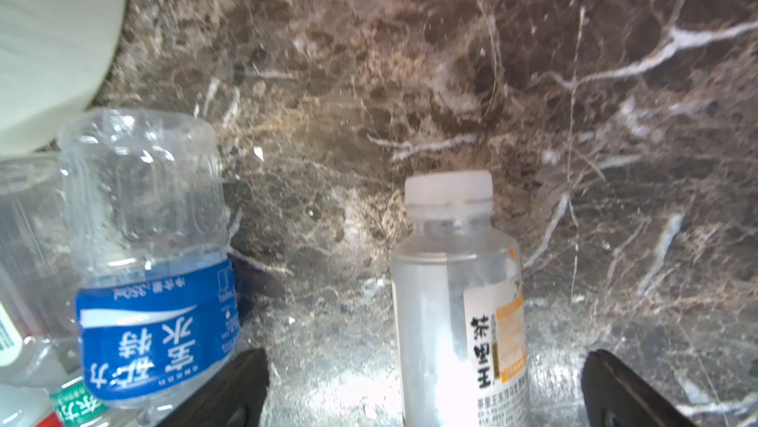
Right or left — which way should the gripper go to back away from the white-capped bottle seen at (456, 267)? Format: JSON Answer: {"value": "left"}
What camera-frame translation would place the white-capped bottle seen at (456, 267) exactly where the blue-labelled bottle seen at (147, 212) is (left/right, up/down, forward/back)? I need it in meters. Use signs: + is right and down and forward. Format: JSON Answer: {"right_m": -0.142, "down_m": -0.019, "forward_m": 0.021}
